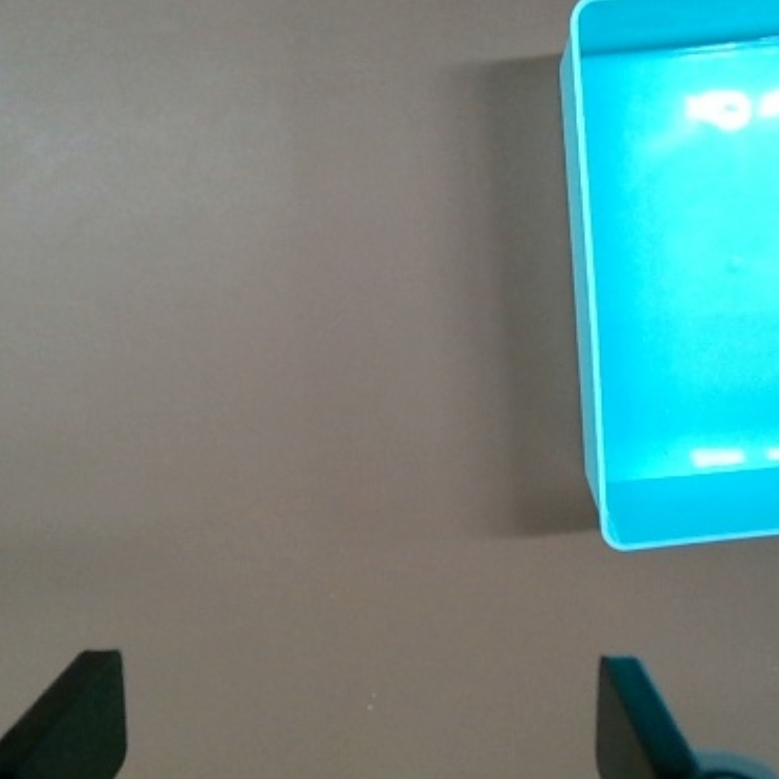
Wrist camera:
1. Compute the lateral displacement of the bin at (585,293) from the center of the fingertips. A rough figure will do. Reply in plain English.
The left/right displacement of the bin relative to the tool tip is 11 cm right.
2. Up or down, and how much, to bring the fingers in line with the bin in the wrist camera picture? A rough figure will do. Reply in plain English.
In tool coordinates, the vertical delta from the gripper's pointing axis to the bin is 7 cm up.
3. Distance the end effector must still advance to draw level with the bin? A rough figure will do. Reply in plain English.
Along the tool axis, the bin sits beyond the tool tip by 34 cm.
